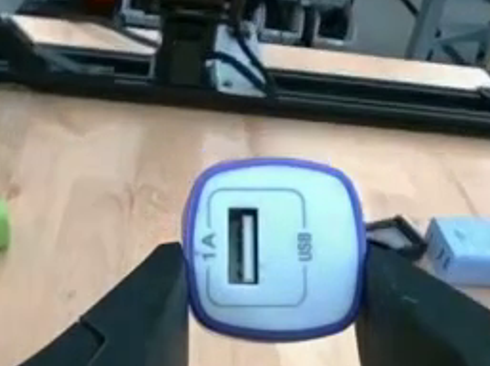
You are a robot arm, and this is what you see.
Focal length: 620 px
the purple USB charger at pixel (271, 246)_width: 2.9 centimetres.
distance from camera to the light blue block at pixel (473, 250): 40.3 centimetres.
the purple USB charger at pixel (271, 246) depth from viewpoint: 9.7 centimetres.
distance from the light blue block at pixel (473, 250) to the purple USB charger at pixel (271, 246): 35.0 centimetres.
